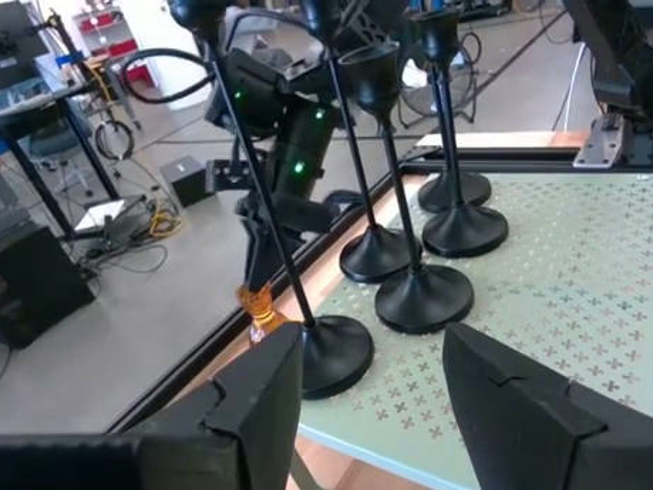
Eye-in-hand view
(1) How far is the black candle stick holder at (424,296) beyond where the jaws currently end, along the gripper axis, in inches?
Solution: Approximately 7.1 inches
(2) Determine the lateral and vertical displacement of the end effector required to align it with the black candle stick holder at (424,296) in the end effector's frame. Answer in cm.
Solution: Right: 5.0 centimeters and down: 7.1 centimeters
